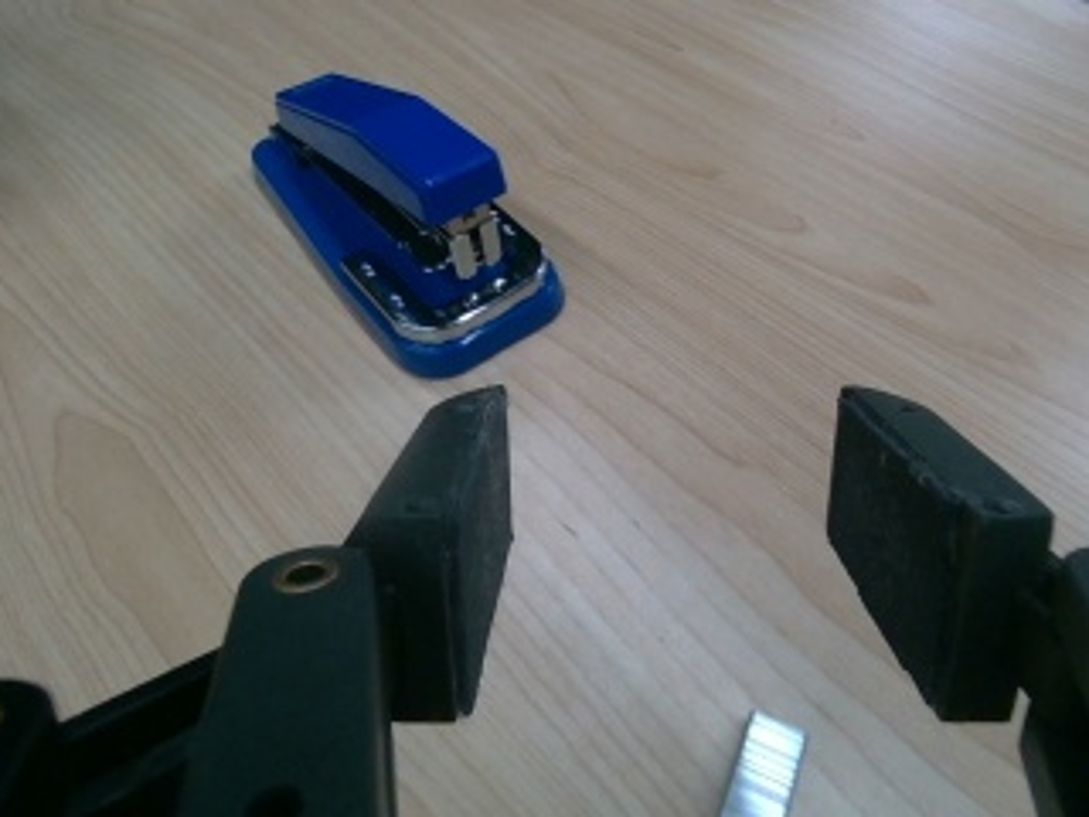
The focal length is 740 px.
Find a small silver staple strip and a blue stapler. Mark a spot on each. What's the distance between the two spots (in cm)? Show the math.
Small silver staple strip: pixel (774, 747), depth ≈ 15.4 cm
Blue stapler: pixel (382, 178), depth ≈ 19.8 cm
Gap across the image ≈ 16.3 cm
Depth gap = 19.8 - 15.4 = 4.4 cm
Straight-line distance = sqrt(gap across the image^2 + depth gap^2) = sqrt(16.3^2 + 4.4^2) = 16.9 cm
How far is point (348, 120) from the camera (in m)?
0.206
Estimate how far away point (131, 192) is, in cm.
27.3
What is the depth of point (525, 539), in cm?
19.1
